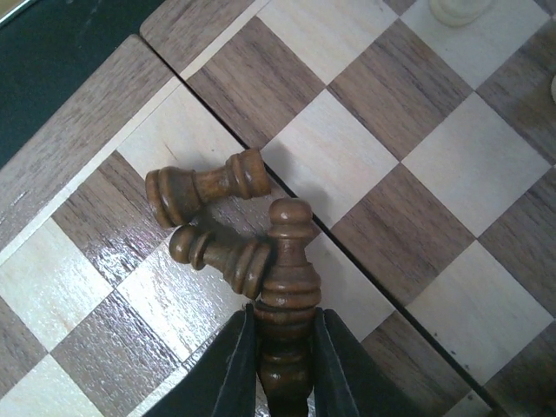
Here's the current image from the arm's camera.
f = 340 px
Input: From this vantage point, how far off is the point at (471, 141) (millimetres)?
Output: I'd say 96 mm.
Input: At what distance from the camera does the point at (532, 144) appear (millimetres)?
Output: Somewhere near 95 mm.
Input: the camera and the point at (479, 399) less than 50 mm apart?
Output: No.
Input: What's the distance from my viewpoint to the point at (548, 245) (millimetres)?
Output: Maybe 94 mm.
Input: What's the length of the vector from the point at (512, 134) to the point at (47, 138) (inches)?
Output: 5.5 in
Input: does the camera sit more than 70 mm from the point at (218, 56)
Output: Yes.
